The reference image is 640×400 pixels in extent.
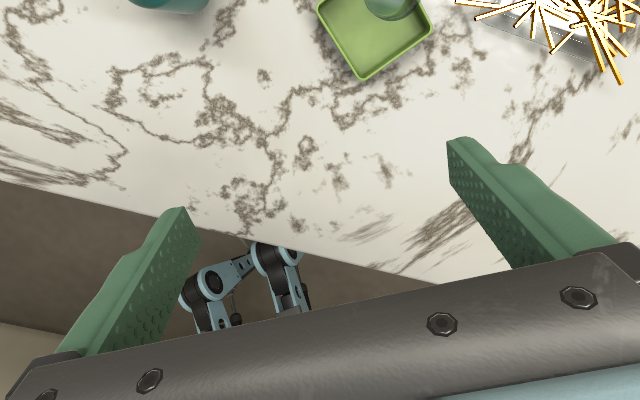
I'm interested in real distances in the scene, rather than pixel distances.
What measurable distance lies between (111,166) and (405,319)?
19.40 inches

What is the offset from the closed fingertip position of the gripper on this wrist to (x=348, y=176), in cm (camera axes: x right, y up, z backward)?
(3.8, 2.8, -30.7)

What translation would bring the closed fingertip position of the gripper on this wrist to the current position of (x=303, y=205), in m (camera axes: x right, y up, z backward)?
(-0.020, -0.010, -0.326)

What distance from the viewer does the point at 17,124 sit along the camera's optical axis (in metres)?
0.439

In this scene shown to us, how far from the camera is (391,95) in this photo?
417 mm

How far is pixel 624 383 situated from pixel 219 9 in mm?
432

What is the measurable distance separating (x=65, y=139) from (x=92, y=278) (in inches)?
49.85

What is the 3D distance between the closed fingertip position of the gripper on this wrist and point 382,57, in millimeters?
298

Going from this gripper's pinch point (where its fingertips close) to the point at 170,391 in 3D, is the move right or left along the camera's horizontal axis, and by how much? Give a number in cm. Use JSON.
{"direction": "left", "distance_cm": 2.3}

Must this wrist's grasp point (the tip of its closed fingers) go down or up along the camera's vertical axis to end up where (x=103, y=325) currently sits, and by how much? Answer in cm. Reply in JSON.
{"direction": "down", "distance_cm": 3.7}

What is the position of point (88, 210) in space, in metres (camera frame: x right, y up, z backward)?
(-0.867, -0.039, -1.344)

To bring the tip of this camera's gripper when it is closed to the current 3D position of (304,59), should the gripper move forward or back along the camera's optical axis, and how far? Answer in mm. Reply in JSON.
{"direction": "forward", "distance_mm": 250}

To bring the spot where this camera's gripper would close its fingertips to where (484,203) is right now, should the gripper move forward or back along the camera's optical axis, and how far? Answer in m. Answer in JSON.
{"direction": "back", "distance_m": 0.038}

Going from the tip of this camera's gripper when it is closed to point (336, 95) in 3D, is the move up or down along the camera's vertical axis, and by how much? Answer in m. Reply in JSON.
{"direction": "up", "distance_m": 0.119}

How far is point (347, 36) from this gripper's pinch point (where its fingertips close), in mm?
296

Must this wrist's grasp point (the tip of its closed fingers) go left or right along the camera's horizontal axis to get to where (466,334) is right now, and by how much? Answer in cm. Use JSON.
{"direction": "right", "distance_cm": 2.4}

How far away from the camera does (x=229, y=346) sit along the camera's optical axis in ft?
0.210

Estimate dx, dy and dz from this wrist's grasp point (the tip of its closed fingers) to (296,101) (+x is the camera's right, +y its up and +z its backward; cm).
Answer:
(-2.6, 11.3, -26.9)

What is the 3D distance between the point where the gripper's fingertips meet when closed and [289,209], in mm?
331

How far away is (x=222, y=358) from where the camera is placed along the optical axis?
62mm
